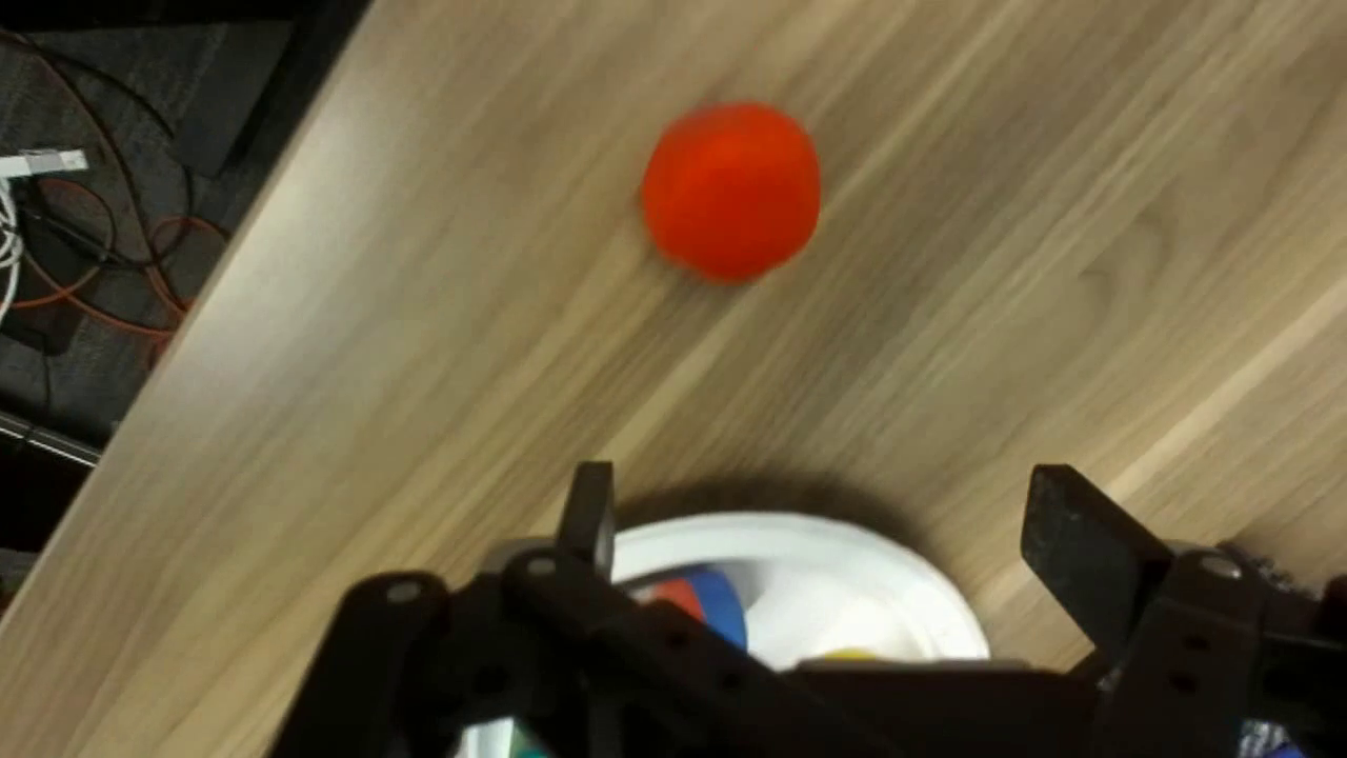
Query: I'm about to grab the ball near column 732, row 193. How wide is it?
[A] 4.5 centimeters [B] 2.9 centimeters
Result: A
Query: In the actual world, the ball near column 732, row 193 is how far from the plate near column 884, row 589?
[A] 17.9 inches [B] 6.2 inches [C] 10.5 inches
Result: B
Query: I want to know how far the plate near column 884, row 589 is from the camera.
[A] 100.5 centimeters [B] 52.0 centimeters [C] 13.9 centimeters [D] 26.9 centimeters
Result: D
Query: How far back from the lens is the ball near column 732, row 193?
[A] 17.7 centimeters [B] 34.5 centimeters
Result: A
